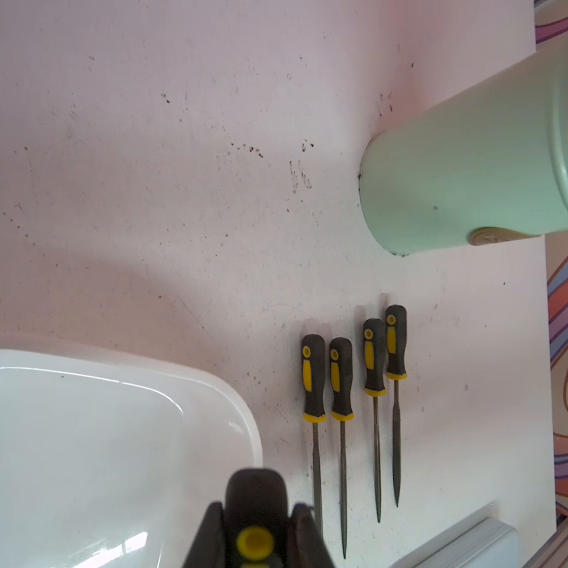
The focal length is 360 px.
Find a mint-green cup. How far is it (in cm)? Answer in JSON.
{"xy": [502, 160], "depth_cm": 21.9}
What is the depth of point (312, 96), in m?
0.285
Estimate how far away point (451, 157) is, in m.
0.243
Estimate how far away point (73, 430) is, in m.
0.198
